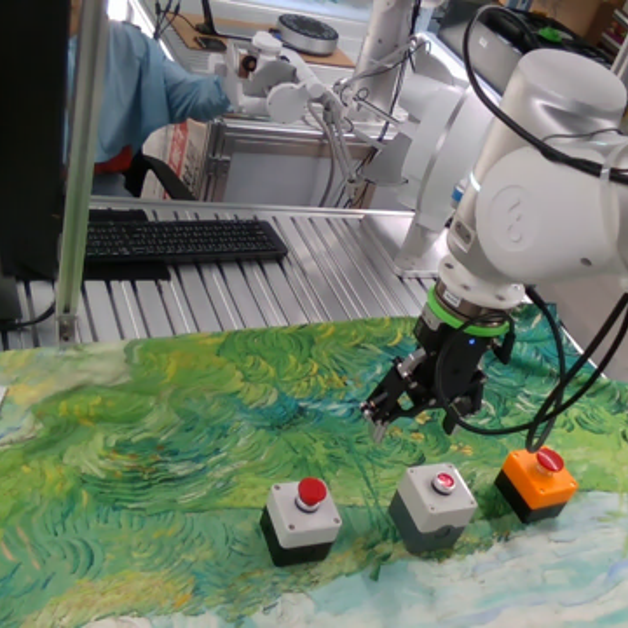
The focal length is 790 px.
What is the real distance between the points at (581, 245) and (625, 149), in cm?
6.6
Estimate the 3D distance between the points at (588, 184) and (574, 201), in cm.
1.4
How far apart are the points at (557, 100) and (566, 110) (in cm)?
1.4
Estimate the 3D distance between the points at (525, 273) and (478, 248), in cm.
17.8
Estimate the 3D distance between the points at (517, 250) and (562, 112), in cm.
14.4
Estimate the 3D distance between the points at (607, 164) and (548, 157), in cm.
4.5
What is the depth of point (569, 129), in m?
0.616
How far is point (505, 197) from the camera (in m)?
0.558
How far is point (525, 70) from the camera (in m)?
0.663
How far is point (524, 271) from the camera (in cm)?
56.0
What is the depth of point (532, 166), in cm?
53.9
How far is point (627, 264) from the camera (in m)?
0.510
